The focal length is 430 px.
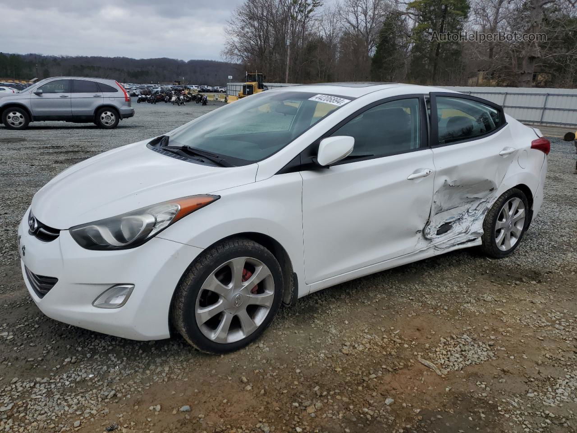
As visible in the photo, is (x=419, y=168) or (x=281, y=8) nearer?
(x=419, y=168)

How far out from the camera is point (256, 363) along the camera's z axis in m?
2.49

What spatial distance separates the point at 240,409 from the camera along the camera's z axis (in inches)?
84.0

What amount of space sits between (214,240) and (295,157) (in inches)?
29.1

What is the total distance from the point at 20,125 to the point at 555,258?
14.8 m

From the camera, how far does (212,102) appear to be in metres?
44.1

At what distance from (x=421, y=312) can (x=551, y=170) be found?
7.76m

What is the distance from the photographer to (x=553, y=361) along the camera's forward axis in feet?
8.54

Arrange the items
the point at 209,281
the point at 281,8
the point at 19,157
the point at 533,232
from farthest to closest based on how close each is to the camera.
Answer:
the point at 281,8 > the point at 19,157 > the point at 533,232 > the point at 209,281

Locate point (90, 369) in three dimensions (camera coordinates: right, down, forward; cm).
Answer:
(-110, 85, 238)

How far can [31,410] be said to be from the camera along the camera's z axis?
2070 mm

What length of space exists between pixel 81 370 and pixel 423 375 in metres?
1.92

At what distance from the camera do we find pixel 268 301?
2602 millimetres

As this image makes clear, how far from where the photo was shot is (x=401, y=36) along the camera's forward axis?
49.4 m

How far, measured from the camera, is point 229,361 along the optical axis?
249cm

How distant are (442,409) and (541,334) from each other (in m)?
1.17

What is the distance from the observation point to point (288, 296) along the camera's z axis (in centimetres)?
274

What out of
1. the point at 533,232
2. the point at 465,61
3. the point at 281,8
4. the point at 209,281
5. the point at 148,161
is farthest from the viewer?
the point at 281,8

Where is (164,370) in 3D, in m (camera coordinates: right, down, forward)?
(-0.70, 0.87, 2.41)

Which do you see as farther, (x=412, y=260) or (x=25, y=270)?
(x=412, y=260)

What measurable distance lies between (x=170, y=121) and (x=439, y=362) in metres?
17.8

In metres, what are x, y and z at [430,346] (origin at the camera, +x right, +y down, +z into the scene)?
(0.90, 0.82, 2.72)
